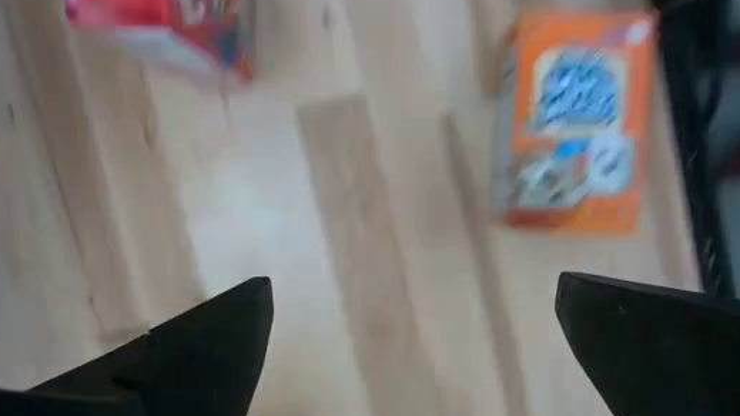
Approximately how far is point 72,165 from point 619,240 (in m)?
0.36

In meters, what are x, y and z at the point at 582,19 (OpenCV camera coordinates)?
(0.115, -0.102, 0.249)

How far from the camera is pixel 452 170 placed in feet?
0.96

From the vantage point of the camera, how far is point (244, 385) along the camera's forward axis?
8.9cm

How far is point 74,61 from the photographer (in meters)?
0.30

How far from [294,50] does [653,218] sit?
0.25 m

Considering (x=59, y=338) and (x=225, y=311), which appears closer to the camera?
(x=225, y=311)

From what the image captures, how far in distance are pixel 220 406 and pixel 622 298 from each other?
74 millimetres

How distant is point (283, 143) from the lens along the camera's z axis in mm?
296

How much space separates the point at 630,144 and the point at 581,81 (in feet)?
0.14

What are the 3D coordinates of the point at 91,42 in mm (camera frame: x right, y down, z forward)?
(-178, -106, 295)

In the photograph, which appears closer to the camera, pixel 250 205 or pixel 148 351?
pixel 148 351

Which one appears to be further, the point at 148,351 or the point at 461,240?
the point at 461,240

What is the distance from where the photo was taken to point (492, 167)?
0.963 ft

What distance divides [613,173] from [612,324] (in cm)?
19.2

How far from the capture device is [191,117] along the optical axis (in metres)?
0.30

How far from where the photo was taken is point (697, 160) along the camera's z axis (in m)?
0.29

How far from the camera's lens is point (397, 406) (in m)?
0.30

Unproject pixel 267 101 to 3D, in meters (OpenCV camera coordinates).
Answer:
(-0.065, -0.067, 0.294)

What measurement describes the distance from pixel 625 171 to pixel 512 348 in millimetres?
130

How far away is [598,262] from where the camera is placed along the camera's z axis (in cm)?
29.5
